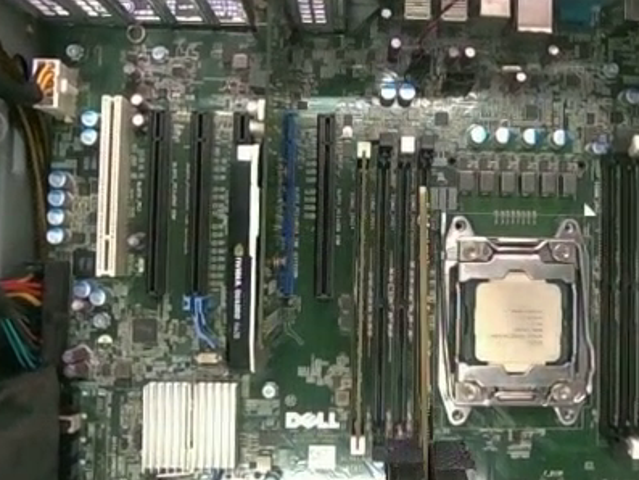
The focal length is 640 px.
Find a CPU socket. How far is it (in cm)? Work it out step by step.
Pixel: (514, 337)
Edges: (515, 239), (515, 406)
Apparent size = 406 - 239 = 167 px
Real size ≈ 8.3 cm
Distance = focal length × real size / apparent size = 640 × 8.3 / 167 = 31.8 cm
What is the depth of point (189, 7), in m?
0.29
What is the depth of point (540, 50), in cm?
32.5
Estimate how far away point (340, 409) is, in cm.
31.5
